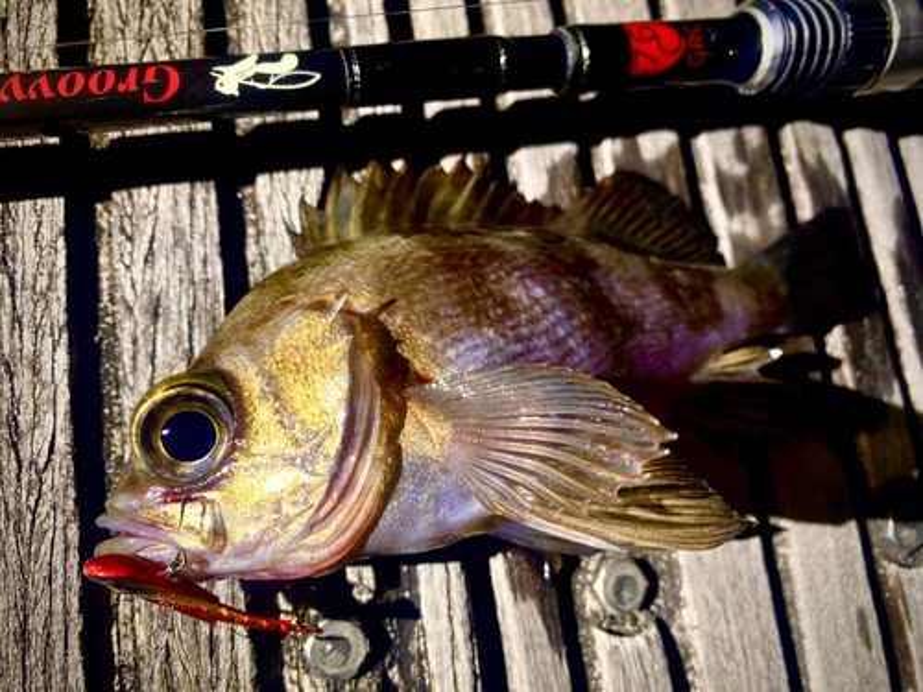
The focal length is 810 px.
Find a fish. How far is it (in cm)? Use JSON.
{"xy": [462, 381], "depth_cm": 18.5}
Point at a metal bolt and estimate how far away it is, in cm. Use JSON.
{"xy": [336, 650], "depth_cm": 22.9}
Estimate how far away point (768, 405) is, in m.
0.236
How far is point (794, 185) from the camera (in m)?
0.275
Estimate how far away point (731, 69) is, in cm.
24.0
